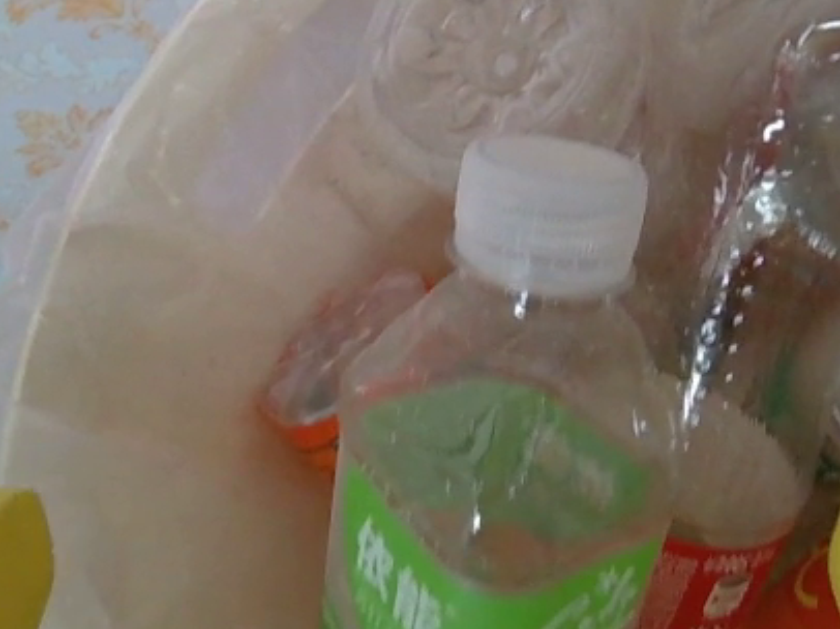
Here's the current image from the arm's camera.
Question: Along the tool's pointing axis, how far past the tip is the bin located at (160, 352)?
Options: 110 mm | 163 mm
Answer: 110 mm

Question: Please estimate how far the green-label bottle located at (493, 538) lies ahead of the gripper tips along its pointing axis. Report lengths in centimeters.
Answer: 3.0 cm

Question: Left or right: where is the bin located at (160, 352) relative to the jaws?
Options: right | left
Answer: left

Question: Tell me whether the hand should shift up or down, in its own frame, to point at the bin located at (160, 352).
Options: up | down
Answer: down

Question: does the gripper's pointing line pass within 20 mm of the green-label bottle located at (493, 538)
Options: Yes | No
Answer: No

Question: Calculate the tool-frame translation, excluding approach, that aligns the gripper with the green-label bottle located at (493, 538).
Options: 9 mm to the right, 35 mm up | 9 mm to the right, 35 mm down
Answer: 9 mm to the right, 35 mm down

